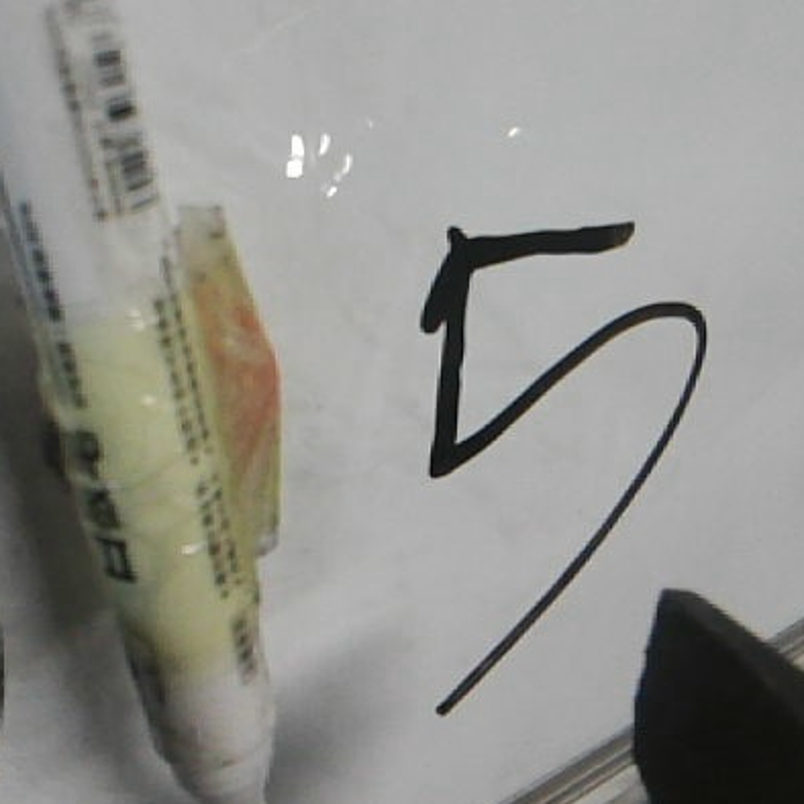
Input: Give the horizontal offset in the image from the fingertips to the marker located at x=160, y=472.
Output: 0.015 m left
